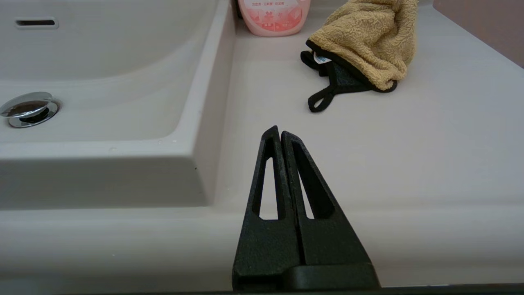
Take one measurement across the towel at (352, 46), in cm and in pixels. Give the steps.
True size ≈ 12.2 cm
Endpoints: (308, 46), (415, 46)
Apparent size = 415 − 308 = 107 px
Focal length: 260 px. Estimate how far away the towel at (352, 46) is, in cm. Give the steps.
Depth = focal length × true size / apparent size = 260 × 12.2 / 107 = 29.6 cm
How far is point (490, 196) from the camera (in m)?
0.212
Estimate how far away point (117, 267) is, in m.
0.181
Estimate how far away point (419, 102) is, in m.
0.299
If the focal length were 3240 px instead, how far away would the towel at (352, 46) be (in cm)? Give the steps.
Depth = focal length × true size / apparent size = 3240 × 12.2 / 107 = 369.4 cm
